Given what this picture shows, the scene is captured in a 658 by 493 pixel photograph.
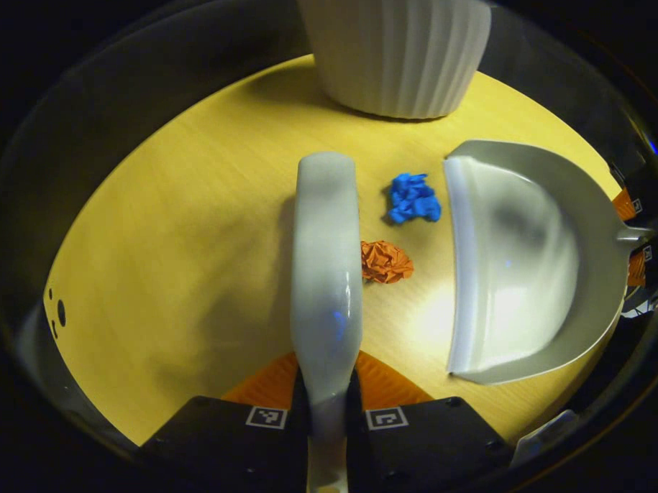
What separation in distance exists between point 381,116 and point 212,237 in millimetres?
233

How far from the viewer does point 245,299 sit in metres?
0.17

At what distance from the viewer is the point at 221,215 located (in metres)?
0.20

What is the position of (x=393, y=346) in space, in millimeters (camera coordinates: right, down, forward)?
(48, 83, 149)

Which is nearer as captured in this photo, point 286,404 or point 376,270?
point 286,404

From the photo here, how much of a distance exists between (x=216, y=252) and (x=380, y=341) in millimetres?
159

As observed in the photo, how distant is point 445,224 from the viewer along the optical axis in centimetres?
17.3

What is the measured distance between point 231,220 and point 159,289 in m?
0.11

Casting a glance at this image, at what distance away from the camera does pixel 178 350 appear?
16.3cm

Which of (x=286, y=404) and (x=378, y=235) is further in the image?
(x=378, y=235)

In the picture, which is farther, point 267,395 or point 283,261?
point 283,261

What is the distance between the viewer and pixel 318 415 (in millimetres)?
84

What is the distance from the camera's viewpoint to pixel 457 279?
0.16 m

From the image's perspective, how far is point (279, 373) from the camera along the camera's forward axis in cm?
10.2

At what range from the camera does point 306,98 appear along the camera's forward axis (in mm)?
241

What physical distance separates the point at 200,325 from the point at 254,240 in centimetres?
10.1

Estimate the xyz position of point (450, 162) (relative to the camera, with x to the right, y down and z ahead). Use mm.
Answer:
(119, -92, 188)
